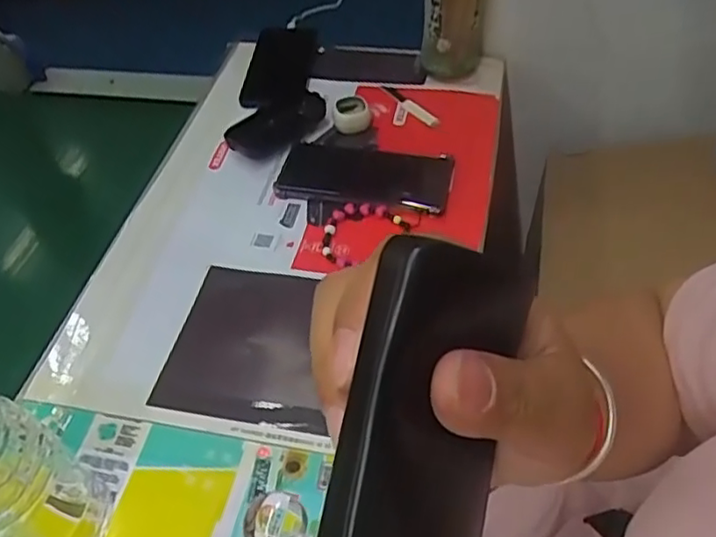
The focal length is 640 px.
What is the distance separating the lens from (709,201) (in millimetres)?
939

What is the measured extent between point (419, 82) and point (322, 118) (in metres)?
0.128

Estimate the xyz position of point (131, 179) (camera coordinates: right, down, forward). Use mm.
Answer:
(-361, -142, 1025)

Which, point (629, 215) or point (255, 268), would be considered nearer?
point (255, 268)

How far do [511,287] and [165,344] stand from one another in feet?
1.304

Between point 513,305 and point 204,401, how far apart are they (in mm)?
362

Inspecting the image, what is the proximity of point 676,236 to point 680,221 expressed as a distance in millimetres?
29

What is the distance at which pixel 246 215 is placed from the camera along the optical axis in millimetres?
616

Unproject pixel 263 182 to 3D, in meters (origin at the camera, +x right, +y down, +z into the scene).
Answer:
(-0.092, -0.084, 0.629)

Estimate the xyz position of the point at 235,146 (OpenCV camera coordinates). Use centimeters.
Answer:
(-12.4, -12.4, 65.0)

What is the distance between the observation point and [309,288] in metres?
0.546

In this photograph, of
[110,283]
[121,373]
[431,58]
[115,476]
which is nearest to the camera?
[115,476]

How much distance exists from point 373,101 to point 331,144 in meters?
0.080

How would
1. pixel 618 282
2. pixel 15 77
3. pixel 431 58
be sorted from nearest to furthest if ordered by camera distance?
pixel 431 58 < pixel 15 77 < pixel 618 282

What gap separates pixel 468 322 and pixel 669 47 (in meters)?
0.713

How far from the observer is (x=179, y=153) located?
0.650m

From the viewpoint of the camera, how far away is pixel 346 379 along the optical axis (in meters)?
0.158

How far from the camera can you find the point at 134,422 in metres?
0.475

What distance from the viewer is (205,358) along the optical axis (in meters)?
0.515

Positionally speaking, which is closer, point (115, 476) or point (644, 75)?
point (115, 476)

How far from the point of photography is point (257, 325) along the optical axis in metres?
0.532

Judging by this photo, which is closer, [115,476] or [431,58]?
[115,476]

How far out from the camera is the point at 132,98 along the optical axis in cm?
85.5
